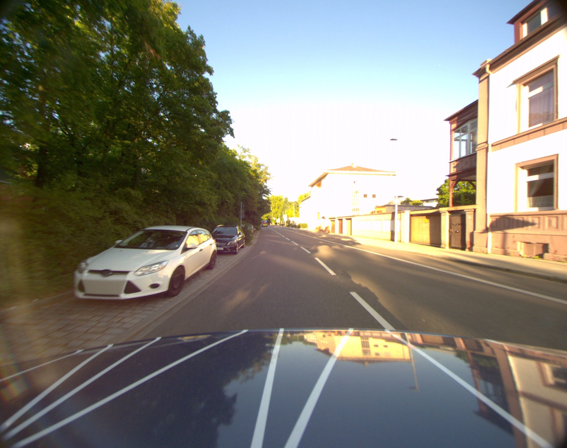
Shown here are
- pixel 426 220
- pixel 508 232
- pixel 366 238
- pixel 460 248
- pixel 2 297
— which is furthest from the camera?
pixel 366 238

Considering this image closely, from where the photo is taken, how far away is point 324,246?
47.8ft

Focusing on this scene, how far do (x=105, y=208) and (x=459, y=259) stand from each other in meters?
14.8

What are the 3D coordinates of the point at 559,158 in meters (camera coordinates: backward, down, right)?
(-7.92, -2.50, 10.52)

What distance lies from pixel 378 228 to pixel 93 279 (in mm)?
21038

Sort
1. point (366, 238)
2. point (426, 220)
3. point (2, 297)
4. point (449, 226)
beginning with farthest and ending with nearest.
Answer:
point (366, 238)
point (426, 220)
point (449, 226)
point (2, 297)

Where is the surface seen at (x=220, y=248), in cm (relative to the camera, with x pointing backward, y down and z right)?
(-980, 118, -301)

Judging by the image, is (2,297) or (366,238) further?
(366,238)

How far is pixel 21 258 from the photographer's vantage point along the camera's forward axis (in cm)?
415

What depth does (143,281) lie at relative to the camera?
377cm

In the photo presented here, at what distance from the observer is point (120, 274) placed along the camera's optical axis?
365cm

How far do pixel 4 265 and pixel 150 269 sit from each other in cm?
292

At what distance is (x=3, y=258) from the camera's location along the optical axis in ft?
13.8

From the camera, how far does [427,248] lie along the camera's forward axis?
13918 mm

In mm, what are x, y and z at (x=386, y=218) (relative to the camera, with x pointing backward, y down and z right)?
(-18868, -468, 9430)

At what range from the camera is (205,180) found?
1042cm

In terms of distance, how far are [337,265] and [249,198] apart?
73.8ft

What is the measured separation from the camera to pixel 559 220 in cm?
794

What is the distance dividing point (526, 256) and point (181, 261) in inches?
533

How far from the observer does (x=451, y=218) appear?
12443 mm

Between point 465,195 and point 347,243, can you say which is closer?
point 347,243

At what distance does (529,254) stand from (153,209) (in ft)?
58.8

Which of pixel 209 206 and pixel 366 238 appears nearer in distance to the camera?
pixel 209 206
